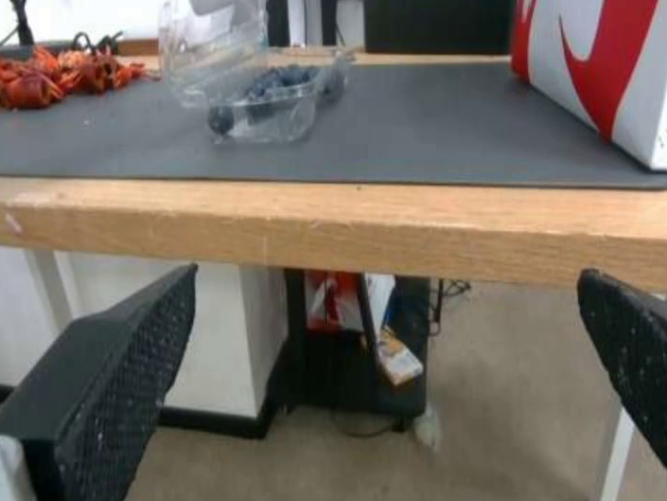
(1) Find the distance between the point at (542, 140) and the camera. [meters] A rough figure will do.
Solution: Around 0.31 m.
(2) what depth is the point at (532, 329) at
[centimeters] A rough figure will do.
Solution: Estimated at 149 cm.
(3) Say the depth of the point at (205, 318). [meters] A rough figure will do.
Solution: Somewhere near 1.13 m.
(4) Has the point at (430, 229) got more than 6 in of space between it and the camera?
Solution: yes
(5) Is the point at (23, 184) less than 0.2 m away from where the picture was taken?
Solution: no
